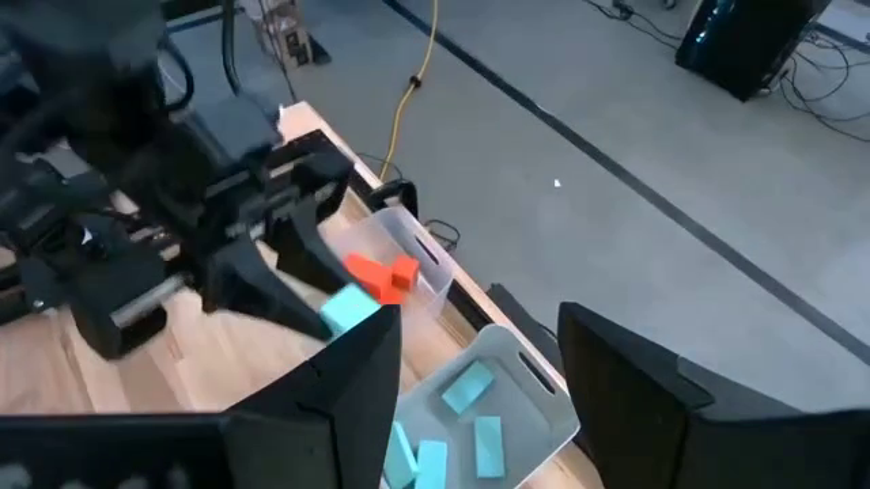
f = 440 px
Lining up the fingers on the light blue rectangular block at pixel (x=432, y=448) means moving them 2.2cm left and 30.0cm down.
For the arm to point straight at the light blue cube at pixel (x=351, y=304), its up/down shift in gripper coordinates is 8.2cm down.
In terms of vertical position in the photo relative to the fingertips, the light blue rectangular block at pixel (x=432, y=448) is further down.
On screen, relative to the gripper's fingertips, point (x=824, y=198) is higher.
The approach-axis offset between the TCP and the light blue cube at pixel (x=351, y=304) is 16.1cm.
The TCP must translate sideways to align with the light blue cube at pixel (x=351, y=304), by 7.1cm left.
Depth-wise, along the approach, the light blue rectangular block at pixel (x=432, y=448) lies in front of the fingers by 25.5cm.
